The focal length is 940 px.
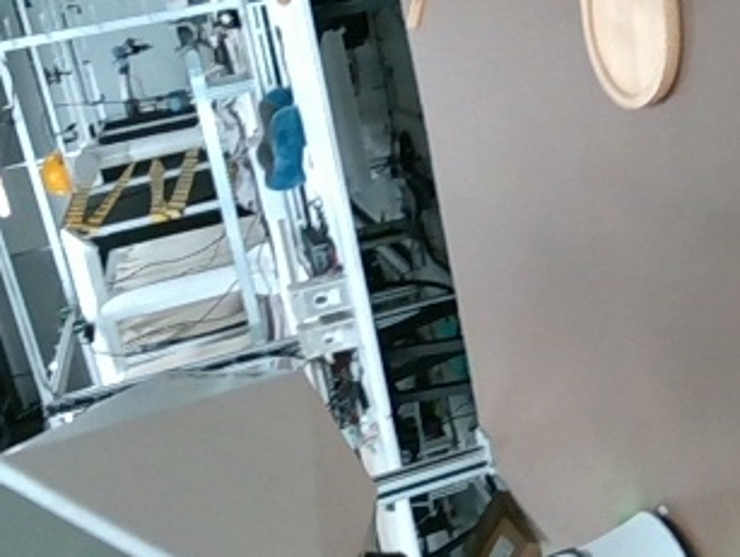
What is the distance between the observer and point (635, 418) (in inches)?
39.09

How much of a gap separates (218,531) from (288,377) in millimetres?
56

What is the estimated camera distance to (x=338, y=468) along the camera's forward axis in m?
0.180

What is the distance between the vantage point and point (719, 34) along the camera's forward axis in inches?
26.06

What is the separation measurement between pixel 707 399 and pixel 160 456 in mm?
749

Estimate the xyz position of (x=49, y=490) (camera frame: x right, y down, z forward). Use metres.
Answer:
(-0.047, 0.031, 0.139)

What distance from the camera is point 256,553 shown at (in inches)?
5.52

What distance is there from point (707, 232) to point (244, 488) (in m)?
0.667

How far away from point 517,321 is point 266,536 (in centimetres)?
122.1

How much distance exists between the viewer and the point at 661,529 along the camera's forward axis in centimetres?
97.5

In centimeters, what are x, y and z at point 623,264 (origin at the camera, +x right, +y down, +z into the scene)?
(25.5, -1.5, 92.9)

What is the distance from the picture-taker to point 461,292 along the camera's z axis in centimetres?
161.2

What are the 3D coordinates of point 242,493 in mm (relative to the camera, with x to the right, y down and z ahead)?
(-21, 35, 153)

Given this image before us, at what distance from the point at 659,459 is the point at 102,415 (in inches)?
34.69

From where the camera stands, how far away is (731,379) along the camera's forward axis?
2.534ft

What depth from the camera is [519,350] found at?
136.5 cm

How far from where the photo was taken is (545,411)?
51.41 inches
